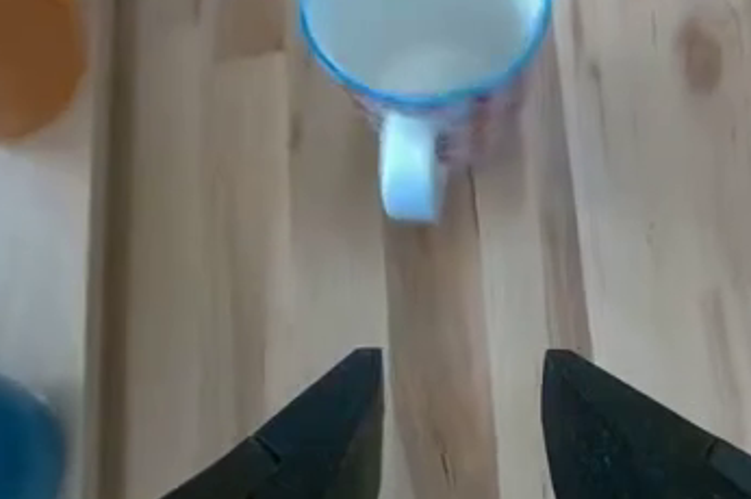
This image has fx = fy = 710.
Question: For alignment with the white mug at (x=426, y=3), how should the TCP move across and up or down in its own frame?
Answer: 0.4 centimeters to the left; 5.6 centimeters up.

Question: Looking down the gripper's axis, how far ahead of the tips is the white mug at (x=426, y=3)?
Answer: Approx. 18.4 centimeters.

